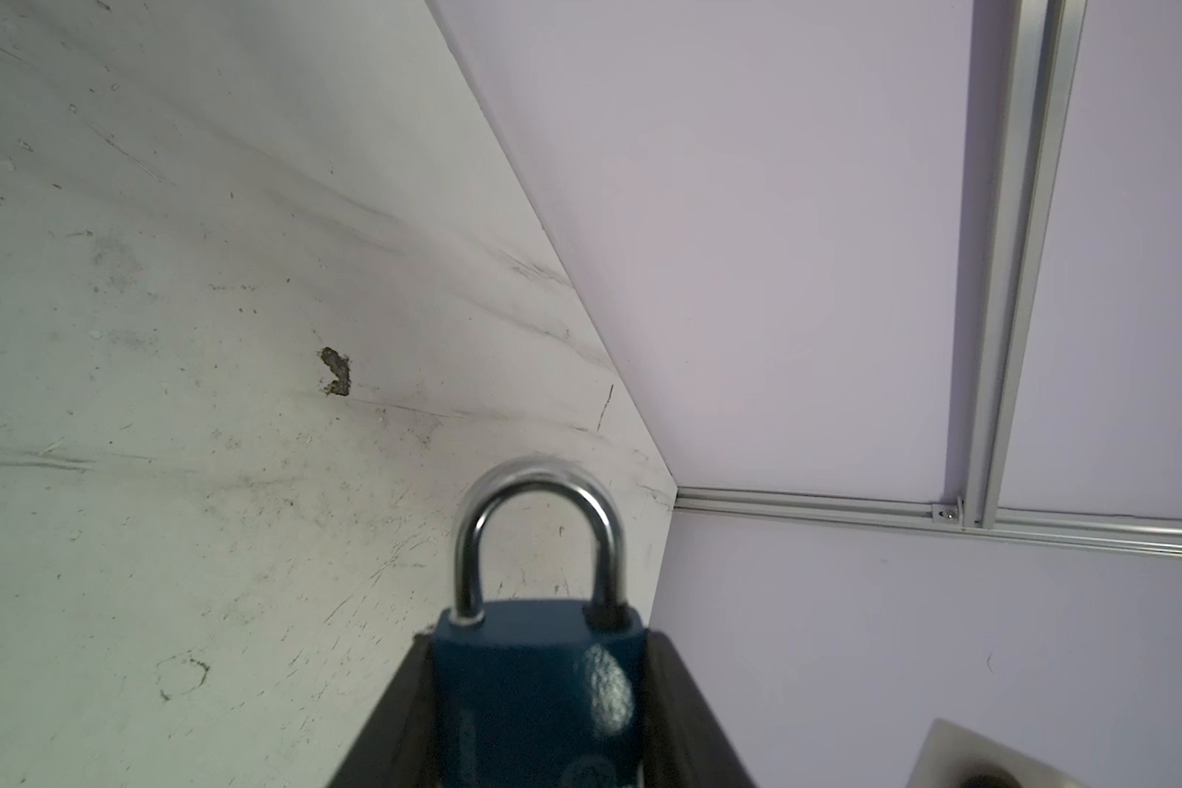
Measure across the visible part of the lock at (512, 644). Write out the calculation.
Physical size ≈ 3.6 cm
Opposite edges: (432, 644), (644, 644)
Size in the image = 644 - 432 = 212 px
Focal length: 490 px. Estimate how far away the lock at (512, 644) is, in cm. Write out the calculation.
Depth = focal length × physical size / size in the image = 490 × 3.6 / 212 = 8.3 cm
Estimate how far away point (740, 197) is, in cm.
45.7
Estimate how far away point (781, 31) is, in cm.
35.8
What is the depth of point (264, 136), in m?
0.29
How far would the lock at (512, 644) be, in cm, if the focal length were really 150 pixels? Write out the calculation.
Depth = focal length × physical size / size in the image = 150 × 3.6 / 212 = 2.5 cm
